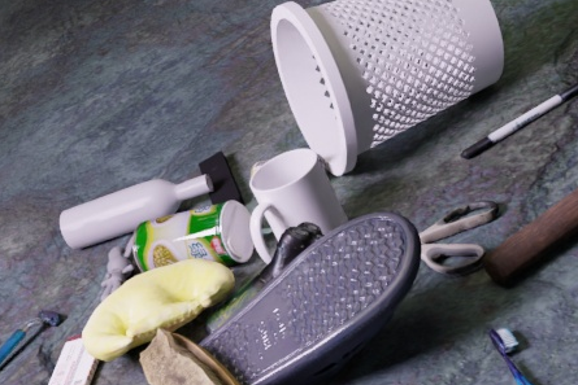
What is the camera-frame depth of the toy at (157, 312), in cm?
121.2
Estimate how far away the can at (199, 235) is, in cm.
129.1
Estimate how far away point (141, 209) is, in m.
1.424
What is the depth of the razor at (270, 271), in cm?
115.5
